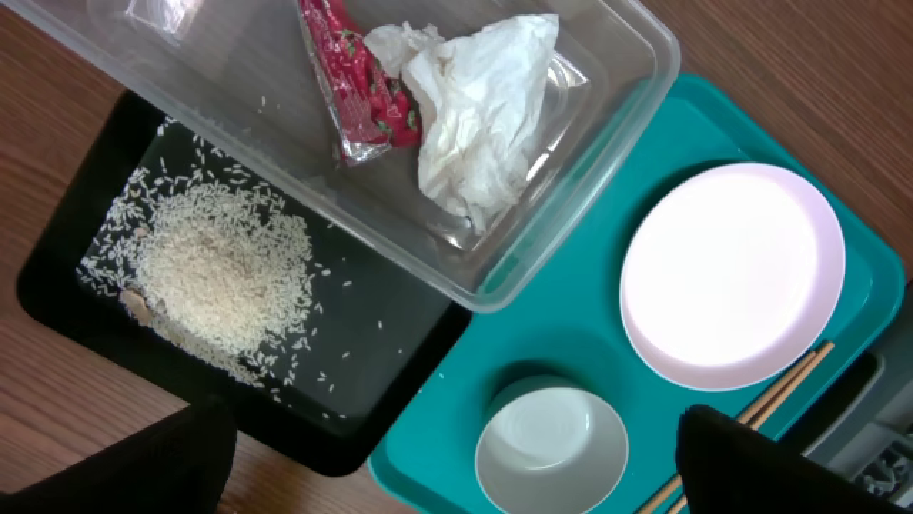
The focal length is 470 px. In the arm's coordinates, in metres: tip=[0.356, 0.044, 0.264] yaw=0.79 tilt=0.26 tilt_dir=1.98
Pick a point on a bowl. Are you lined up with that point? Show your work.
Bowl: pixel (552, 441)
Where the gripper would land: (422, 228)
Gap right in the image ≈ 0.113 m
Gap up in the image ≈ -0.189 m
Image right, in the arm's axes = (cos(yaw), sin(yaw)) = (cos(0.79), sin(0.79)) = (0.704, 0.710)
Image up, in the arm's axes = (-sin(yaw), cos(yaw)) = (-0.710, 0.704)
Move = gap right × image right + gap up × image up = 0.113 × (0.704, 0.710) + (-0.189) × (-0.710, 0.704) = (0.214, -0.053) m
Goal = tip + move = (0.356, 0.044) + (0.214, -0.053) = (0.570, -0.009) m
Distance to move = √(0.214² + (-0.053)²) = 0.220 m
Lined up (within 0.02 m)? 0.220 ≥ 0.02, so no
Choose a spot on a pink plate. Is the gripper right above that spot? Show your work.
Pink plate: pixel (733, 269)
Where the gripper would land: (422, 228)
Gap right in the image ≈ 0.258 m
Gap up in the image ≈ -0.034 m
Image right, in the arm's axes = (cos(yaw), sin(yaw)) = (cos(0.79), sin(0.79)) = (0.704, 0.710)
Image up, in the arm's axes = (-sin(yaw), cos(yaw)) = (-0.710, 0.704)
Move = gap right × image right + gap up × image up = 0.258 × (0.704, 0.710) + (-0.034) × (-0.710, 0.704) = (0.206, 0.159) m
Goal = tip + move = (0.356, 0.044) + (0.206, 0.159) = (0.562, 0.203) m
Distance to move = √(0.206² + 0.159²) = 0.260 m
Lined up (within 0.02 m)? 0.260 ≥ 0.02, so no
